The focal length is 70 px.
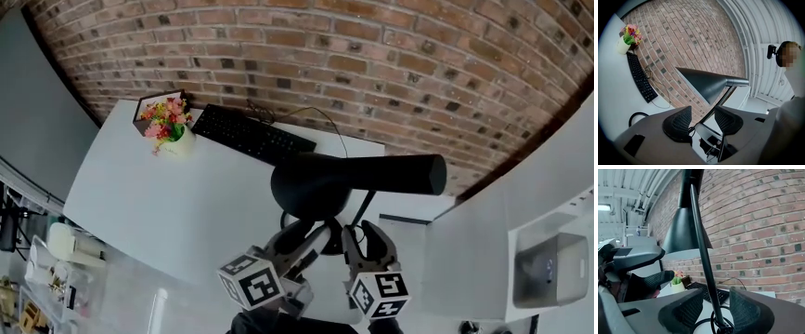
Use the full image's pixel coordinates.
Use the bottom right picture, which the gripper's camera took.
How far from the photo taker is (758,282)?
1.162ft

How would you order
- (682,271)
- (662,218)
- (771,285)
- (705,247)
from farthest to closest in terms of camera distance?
(662,218), (682,271), (771,285), (705,247)

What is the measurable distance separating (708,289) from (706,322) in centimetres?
25.5

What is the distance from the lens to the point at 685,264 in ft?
2.693

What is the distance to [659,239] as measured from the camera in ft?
4.288

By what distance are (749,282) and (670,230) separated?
1.648 feet

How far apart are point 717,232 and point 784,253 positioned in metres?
0.451

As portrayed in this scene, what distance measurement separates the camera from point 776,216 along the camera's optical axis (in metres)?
0.268

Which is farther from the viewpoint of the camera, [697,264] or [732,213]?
[697,264]

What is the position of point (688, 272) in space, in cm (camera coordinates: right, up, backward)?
(-14.6, -22.4, -80.6)

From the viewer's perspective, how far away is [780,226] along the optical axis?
26.0 cm

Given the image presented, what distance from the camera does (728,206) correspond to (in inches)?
18.17

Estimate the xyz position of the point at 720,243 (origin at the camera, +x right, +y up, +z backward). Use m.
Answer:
(0.133, 0.058, -0.527)

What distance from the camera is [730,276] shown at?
48.8 centimetres

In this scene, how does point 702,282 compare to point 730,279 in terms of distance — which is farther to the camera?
point 702,282

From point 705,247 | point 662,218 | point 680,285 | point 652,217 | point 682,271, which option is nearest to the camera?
point 705,247

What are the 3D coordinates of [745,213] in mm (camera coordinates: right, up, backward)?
(266, 243, -386)

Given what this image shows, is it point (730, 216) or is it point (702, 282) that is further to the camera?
point (702, 282)

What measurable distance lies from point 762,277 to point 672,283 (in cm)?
66.9

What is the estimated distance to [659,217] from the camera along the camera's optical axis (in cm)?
134.3

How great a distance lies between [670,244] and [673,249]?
0.016 m

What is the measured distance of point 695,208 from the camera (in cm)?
11.7

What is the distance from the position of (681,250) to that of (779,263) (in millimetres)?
478
